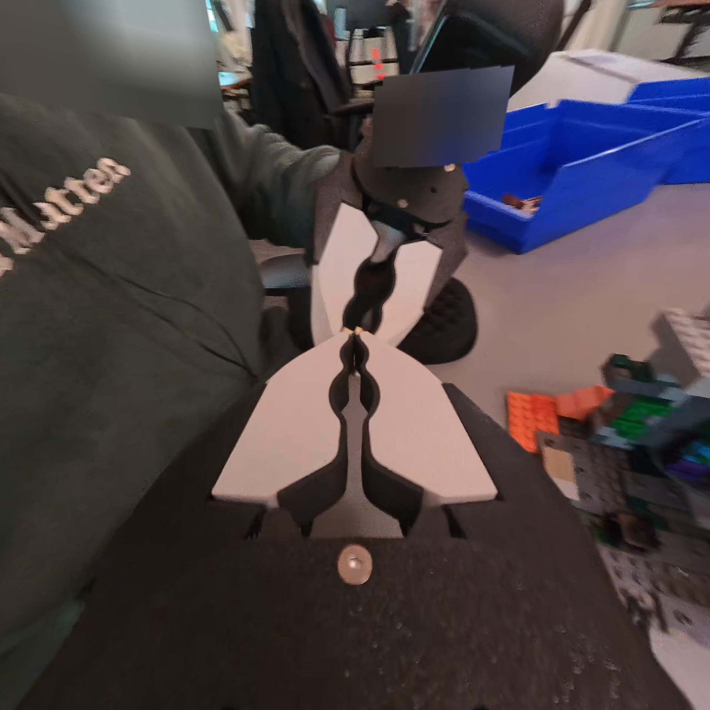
Q1. how far pixel (328, 124) from the multicoloured brick build @ (645, 422)
(Unit: m)
A1. 1.350 metres

Q2. Checking: how far is the multicoloured brick build @ (645, 422) from my camera right now? (Unit: m)
A2. 0.173 metres

Q3. Looking at this photo, what's the depth of pixel (216, 466)? (Unit: m)
A3. 0.069 metres

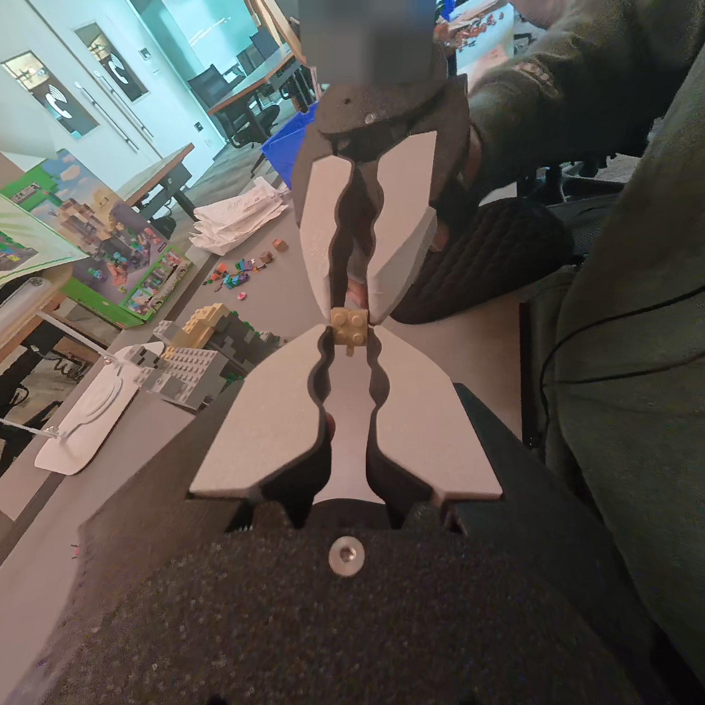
Q4. how far pixel (694, 367) from the grey studded brick model @ (191, 370)
(Unit: m)
A4. 0.298 metres

Q5. Checking: how far is the picture-printed box @ (114, 248) from my camera right now? (Unit: m)
A5. 0.566 metres

Q6. Looking at this photo, what's the depth of pixel (86, 91)? (Unit: m)
A6. 3.872 metres

